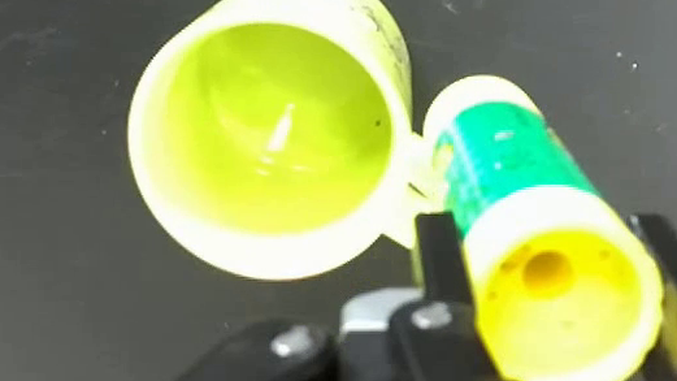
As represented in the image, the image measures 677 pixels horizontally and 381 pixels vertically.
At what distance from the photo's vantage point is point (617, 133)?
1.234 ft

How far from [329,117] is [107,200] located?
0.104 metres

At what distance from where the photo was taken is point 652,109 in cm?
37.1

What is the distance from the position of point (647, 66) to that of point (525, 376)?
236 millimetres

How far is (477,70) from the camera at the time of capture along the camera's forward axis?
37.2 cm

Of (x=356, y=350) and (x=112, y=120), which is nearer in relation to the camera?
(x=356, y=350)

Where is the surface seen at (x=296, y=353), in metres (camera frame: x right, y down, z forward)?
(-0.005, 0.020, 0.117)

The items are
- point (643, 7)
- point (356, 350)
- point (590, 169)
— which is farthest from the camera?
point (590, 169)

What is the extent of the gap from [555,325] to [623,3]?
0.741 ft

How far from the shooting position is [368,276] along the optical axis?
408 mm

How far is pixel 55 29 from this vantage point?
380 millimetres

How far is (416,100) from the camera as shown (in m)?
0.378

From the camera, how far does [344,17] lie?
11.30 inches

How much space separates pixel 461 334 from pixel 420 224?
38 millimetres

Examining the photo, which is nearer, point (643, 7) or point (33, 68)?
point (643, 7)

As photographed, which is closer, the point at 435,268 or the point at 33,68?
the point at 435,268

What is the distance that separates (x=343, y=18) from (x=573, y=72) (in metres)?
0.122

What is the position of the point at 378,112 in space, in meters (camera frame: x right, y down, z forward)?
(0.016, -0.030, 0.370)

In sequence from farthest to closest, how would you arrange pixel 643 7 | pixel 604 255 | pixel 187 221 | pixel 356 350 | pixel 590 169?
pixel 590 169, pixel 643 7, pixel 187 221, pixel 604 255, pixel 356 350

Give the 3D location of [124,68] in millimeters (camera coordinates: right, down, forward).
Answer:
(-85, -49, 384)

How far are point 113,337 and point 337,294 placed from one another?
10.3 centimetres

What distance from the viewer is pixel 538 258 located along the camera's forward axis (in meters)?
0.168

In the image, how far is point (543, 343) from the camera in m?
0.164
